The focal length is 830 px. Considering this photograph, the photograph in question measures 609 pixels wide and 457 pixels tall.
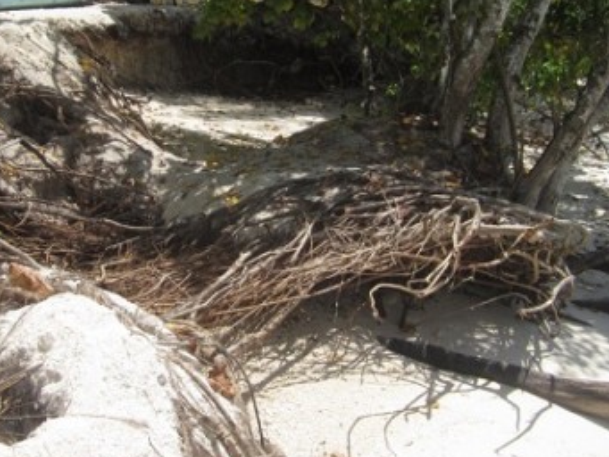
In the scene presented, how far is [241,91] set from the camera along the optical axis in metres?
12.1

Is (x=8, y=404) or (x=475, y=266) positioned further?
(x=475, y=266)

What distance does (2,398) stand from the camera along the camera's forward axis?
115 inches

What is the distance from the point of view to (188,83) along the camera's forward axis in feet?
38.1

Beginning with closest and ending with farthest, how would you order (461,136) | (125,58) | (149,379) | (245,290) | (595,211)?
1. (149,379)
2. (245,290)
3. (461,136)
4. (595,211)
5. (125,58)

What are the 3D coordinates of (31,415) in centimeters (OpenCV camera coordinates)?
(-91, 62, 279)

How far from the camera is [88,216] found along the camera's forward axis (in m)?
5.75

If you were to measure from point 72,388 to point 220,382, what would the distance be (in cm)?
95

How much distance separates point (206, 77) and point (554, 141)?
698 centimetres

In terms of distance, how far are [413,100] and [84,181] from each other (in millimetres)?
3070

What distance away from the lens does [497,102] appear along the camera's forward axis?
6531 mm

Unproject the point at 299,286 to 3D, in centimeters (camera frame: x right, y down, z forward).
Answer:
(-3, 30, 438)

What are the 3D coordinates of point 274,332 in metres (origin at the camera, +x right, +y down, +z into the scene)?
(-0.17, 0.56, 4.57)

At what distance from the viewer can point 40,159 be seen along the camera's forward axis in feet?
19.5

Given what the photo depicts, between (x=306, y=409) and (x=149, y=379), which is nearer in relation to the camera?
(x=149, y=379)

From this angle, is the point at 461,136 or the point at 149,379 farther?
the point at 461,136

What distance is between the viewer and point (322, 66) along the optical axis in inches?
514

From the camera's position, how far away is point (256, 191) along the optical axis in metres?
5.28

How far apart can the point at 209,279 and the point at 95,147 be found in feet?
7.15

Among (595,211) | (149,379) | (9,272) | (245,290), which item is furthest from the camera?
(595,211)

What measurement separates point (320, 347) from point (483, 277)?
1161 millimetres

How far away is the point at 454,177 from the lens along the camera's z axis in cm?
589

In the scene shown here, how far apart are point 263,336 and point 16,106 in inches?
128
